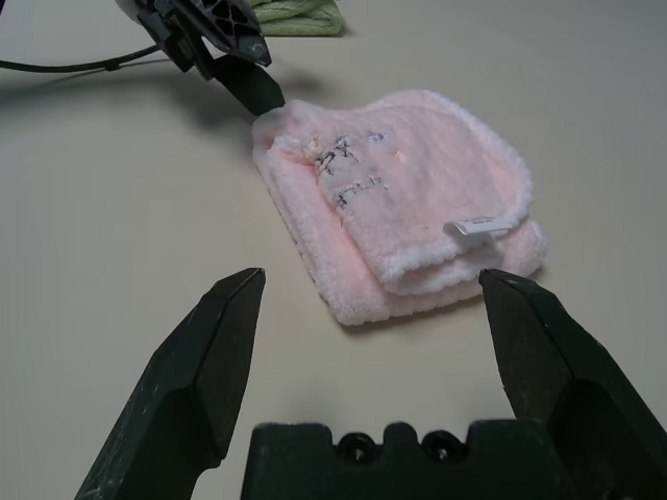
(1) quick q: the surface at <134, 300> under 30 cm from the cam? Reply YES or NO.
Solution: YES.
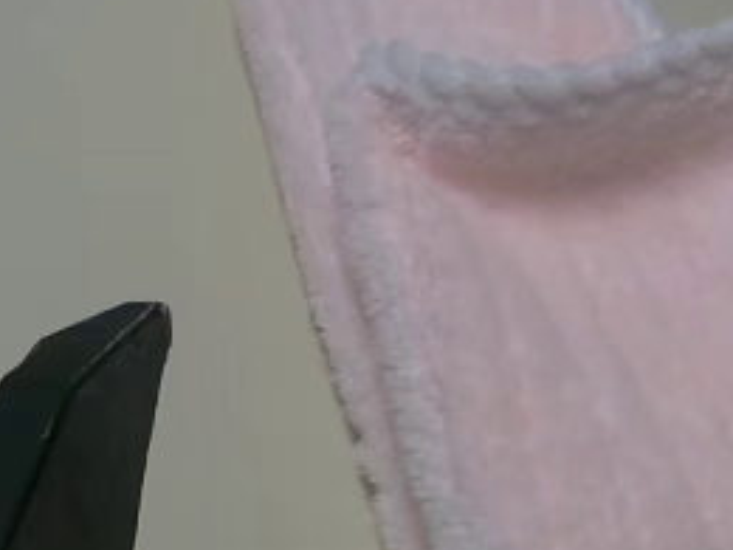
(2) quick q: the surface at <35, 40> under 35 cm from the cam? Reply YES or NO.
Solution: YES.
